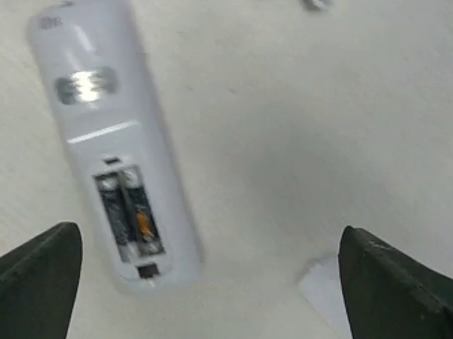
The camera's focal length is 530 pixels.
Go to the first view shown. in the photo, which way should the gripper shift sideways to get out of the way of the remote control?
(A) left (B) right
(B) right

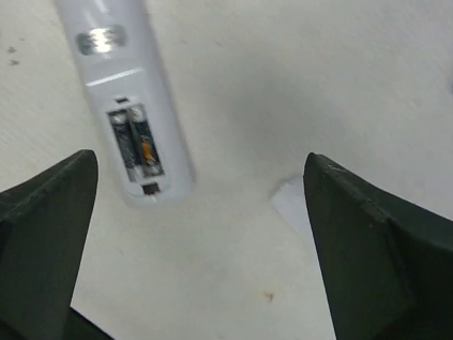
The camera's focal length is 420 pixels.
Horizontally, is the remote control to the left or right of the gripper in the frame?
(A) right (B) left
(B) left

